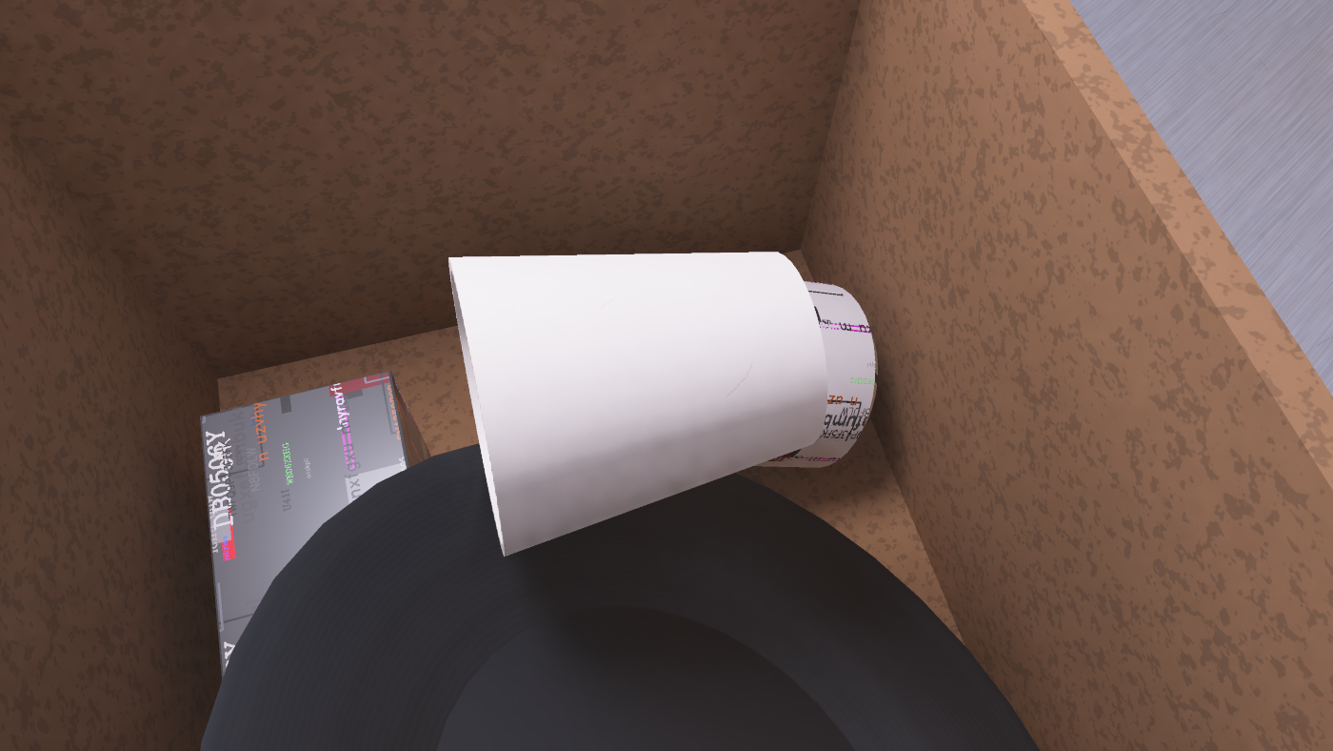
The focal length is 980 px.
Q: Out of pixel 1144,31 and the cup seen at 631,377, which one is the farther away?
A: pixel 1144,31
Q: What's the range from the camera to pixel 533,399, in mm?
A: approx. 207 mm
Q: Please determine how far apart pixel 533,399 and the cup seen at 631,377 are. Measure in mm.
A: approx. 22 mm
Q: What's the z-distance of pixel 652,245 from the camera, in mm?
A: approx. 441 mm
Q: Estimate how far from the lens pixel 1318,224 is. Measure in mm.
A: approx. 496 mm
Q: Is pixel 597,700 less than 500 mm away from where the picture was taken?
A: yep
